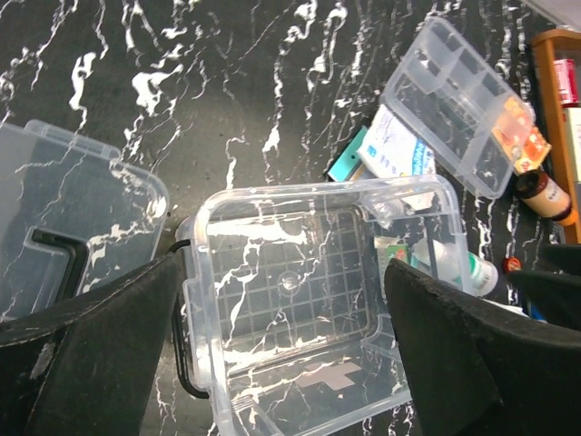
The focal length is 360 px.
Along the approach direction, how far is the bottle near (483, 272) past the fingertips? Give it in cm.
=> ~13.6 cm
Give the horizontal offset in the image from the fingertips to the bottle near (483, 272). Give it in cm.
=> right by 23.0 cm
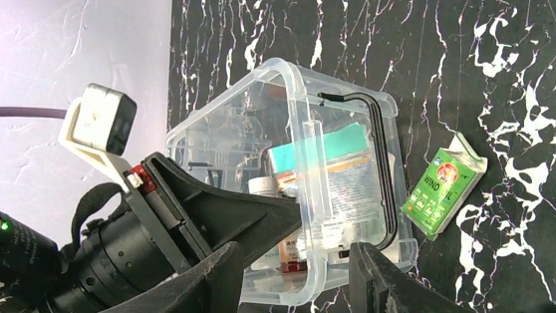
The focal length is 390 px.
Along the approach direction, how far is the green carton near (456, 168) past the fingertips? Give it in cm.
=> ~10.9 cm
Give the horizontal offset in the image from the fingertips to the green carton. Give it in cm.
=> right by 10.8 cm
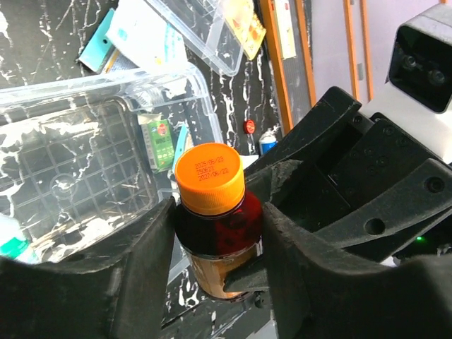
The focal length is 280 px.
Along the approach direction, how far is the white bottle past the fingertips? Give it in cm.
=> ~0.7 cm
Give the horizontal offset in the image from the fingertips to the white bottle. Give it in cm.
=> left by 15.3 cm
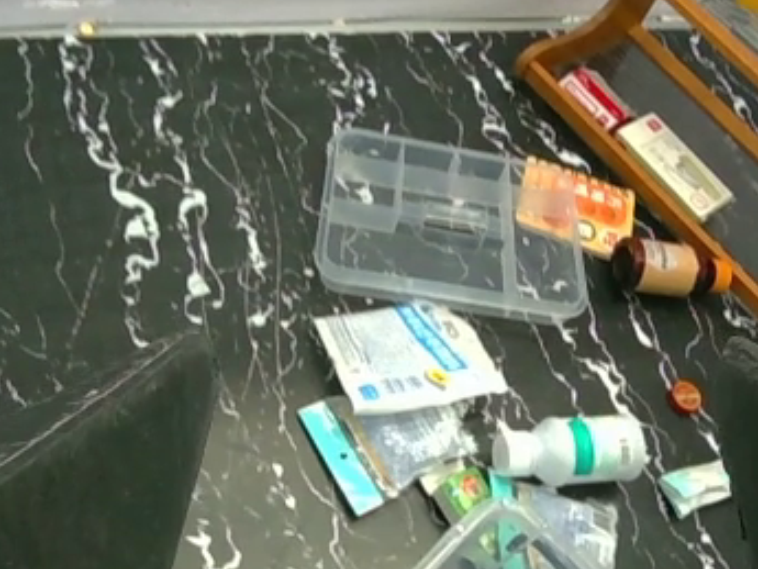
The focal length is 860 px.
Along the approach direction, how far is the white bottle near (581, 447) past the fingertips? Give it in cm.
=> ~18.2 cm
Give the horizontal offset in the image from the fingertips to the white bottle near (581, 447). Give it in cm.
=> right by 7.4 cm
